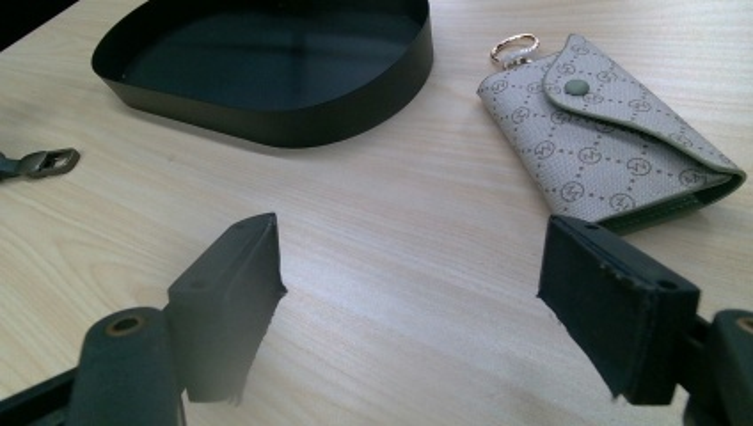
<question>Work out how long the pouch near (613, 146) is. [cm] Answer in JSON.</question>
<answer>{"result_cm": 10.2}</answer>
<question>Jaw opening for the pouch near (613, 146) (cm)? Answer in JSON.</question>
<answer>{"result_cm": 6.8}</answer>
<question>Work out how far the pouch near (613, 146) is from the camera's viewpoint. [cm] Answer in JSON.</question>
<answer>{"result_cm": 15.9}</answer>
